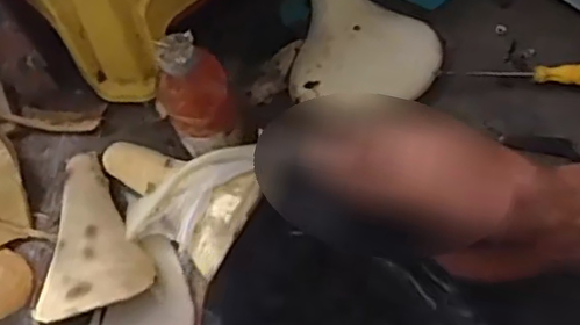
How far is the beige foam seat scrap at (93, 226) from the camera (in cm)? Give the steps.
Edge pixels: (95, 151), (56, 321)
Real span ~ 18.3 cm
Apparent span = sqrt((95 - 56)**2 + (321 - 151)**2) = 174 px
Focal length ~ 720 px
Depth = focal length * real span / apparent span = 720 * 18.3 / 174 = 75.7 cm
